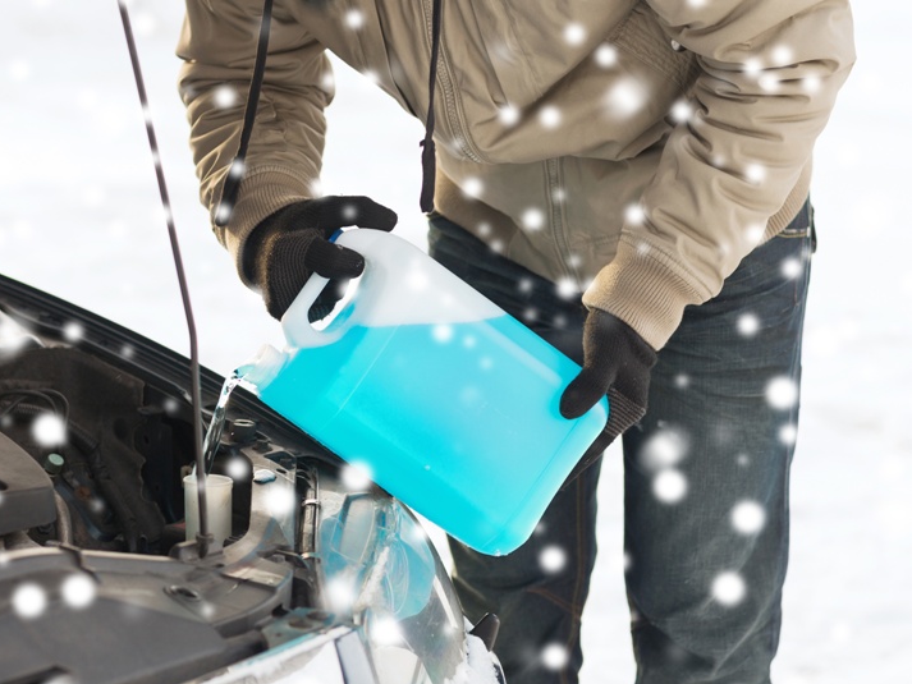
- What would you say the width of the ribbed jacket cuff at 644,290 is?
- 0.08 m
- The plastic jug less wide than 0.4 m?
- yes
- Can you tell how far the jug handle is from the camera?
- 1.57 m
